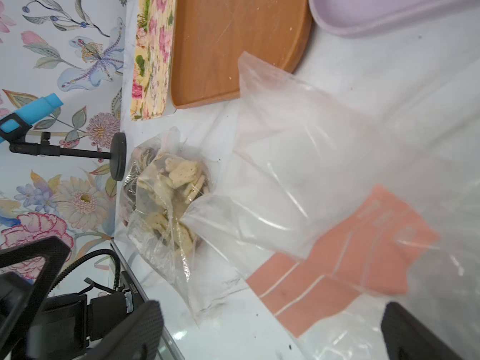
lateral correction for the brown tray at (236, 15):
33 millimetres to the left
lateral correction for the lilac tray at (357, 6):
41 millimetres to the right
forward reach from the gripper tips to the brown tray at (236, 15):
183 millimetres
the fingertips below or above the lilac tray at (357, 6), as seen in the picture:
below
